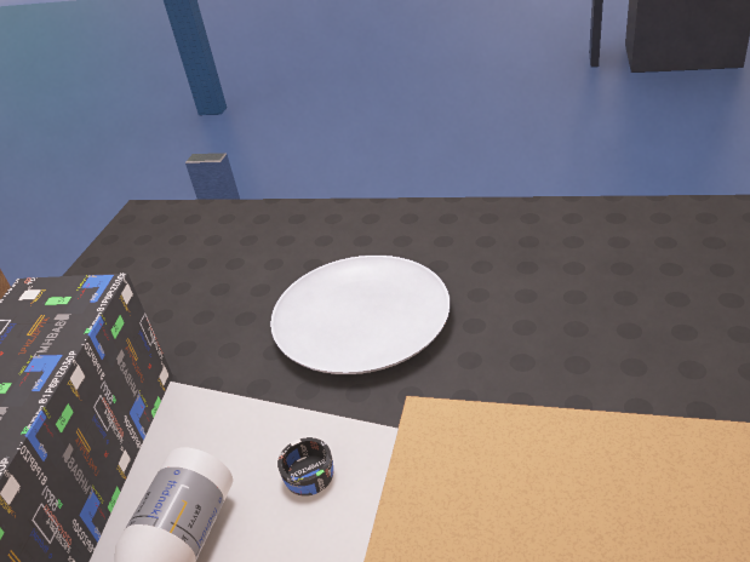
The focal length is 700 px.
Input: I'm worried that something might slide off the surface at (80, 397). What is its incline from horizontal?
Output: About 90 degrees
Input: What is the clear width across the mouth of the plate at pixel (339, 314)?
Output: About 0.145 m
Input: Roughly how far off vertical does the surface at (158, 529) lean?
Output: About 71 degrees
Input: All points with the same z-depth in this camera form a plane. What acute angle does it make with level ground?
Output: About 53 degrees
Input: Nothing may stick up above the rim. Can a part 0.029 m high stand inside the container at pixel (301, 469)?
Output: No
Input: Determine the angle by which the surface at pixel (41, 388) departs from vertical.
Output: About 90 degrees
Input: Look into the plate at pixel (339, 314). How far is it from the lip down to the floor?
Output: About 0.013 m
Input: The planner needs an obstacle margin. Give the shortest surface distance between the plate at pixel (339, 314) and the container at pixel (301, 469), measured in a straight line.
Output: About 0.063 m
